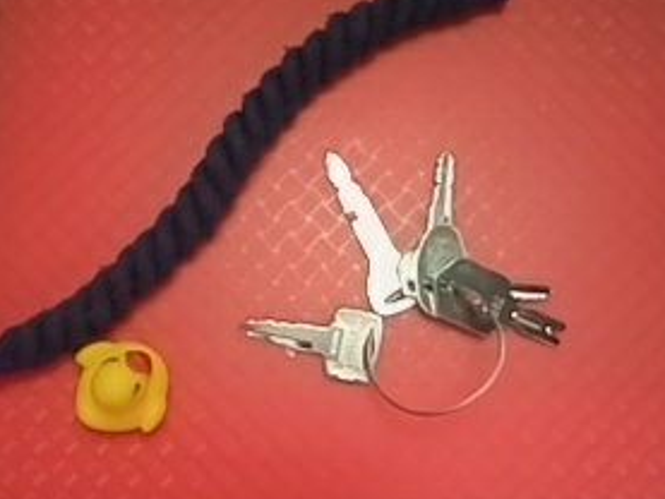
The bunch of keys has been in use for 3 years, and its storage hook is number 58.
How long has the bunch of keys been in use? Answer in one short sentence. It has been in use for 3 years.
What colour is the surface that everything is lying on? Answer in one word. Red
What distance is the spot @ (x=118, y=389) from the camera at? (Unit: mm) 263 millimeters
What is the distance between the camera and the spot at pixel (x=322, y=176)? (Unit: mm) 297 millimeters
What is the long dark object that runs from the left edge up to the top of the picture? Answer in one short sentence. It is a thick twisted rope.
How far into the scene is the spot at pixel (x=30, y=267), counting from the camera? (Unit: mm) 290 millimeters
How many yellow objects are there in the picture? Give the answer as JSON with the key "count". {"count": 1}
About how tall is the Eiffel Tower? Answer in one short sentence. The Eiffel Tower is about 330 metres tall.
